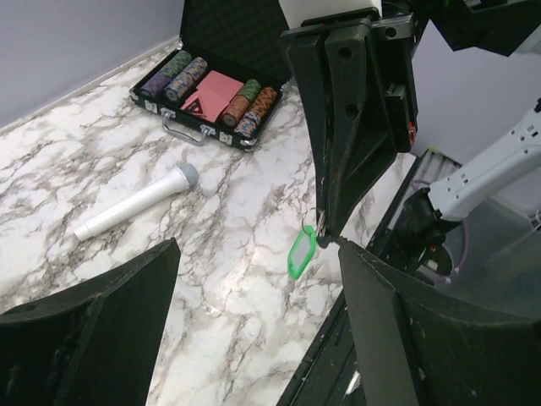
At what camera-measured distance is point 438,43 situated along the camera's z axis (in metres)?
0.672

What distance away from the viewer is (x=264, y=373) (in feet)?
1.647

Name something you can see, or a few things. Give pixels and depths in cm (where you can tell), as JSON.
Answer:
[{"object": "white microphone", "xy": [135, 204], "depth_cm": 58.7}, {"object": "open chip case", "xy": [211, 89], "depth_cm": 77.7}, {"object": "table", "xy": [245, 194], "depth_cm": 67.1}, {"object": "keyring", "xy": [302, 251]}]

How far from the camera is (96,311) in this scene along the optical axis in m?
0.082

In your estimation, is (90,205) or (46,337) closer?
(46,337)

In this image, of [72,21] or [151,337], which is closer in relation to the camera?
[151,337]

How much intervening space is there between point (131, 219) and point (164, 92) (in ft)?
1.031

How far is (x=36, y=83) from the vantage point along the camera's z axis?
26.01 inches

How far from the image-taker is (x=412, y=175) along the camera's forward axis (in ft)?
2.568

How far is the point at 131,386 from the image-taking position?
10.1cm

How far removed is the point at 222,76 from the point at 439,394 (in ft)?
2.770

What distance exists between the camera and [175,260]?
0.147 meters

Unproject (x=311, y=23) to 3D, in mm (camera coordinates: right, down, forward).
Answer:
(24, -113, 201)

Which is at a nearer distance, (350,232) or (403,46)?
(403,46)

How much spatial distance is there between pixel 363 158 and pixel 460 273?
56.5cm

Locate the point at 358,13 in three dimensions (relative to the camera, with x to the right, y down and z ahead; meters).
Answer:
(0.048, -0.108, 0.184)

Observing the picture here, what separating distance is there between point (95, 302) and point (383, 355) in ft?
0.260

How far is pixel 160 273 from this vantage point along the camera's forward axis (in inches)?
4.98
